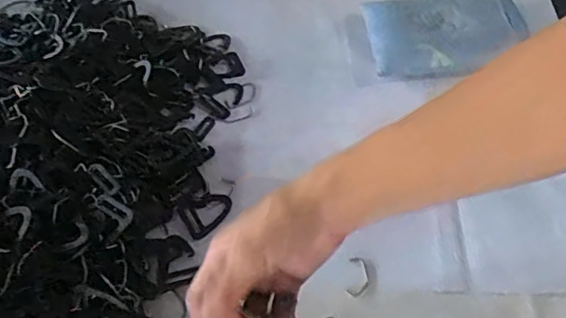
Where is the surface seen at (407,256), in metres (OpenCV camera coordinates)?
(0.098, 0.077, 0.420)

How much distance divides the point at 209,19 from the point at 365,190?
1.151ft

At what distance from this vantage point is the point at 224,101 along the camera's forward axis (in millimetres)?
524

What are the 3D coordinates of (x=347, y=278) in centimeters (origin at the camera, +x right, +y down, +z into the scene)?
(5.0, 9.3, 41.4)

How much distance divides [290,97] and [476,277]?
23.9cm

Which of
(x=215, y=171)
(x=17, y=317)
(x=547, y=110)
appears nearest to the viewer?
(x=547, y=110)

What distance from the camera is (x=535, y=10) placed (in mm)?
637

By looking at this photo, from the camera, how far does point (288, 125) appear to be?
0.501 meters

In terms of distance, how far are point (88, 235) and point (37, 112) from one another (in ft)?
0.444

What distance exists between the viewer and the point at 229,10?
602mm

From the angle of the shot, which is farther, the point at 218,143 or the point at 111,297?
the point at 218,143

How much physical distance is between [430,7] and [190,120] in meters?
0.275

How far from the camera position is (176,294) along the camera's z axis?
40.4cm

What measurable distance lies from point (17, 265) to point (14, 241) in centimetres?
1.9

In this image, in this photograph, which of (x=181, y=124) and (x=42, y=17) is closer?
(x=181, y=124)

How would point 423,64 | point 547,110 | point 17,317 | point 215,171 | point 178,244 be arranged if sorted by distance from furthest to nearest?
point 423,64 > point 215,171 > point 178,244 > point 17,317 > point 547,110

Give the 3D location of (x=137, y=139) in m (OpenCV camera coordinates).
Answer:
(-0.130, -0.018, 0.475)

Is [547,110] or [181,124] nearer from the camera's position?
[547,110]

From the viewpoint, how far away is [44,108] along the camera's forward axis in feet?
1.534

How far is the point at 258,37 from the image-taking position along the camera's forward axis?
586 mm

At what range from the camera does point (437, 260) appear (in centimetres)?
41.7

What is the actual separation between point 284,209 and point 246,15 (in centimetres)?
35.1

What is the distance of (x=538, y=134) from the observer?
289 mm
